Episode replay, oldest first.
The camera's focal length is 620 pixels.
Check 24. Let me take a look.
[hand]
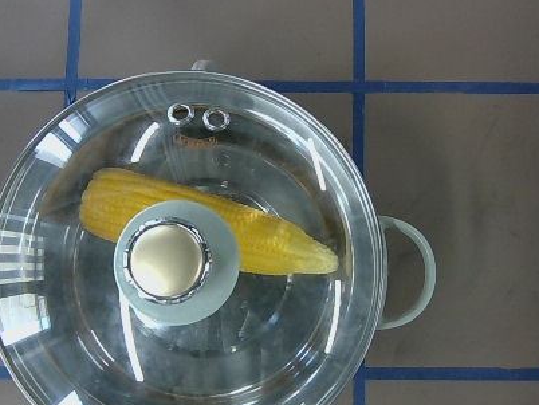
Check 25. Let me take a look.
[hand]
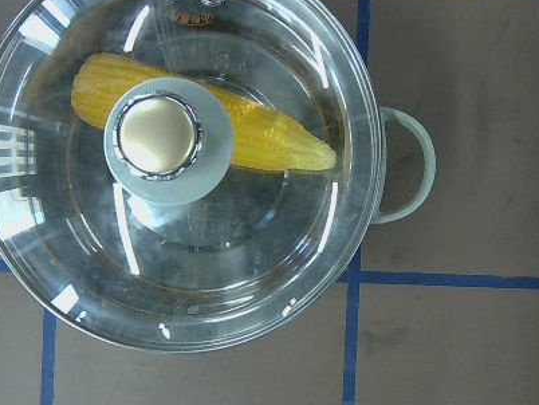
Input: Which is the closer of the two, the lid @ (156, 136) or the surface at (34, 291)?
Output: the lid @ (156, 136)
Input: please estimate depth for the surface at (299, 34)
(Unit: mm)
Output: 389 millimeters
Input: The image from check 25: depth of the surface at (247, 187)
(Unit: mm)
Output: 464 millimeters
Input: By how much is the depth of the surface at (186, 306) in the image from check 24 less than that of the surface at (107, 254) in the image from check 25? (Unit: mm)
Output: 111 millimeters
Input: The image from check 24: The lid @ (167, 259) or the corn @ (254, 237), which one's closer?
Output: the lid
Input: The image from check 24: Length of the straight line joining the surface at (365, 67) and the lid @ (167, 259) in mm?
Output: 283 millimeters
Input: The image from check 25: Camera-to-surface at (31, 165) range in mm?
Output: 412 millimeters
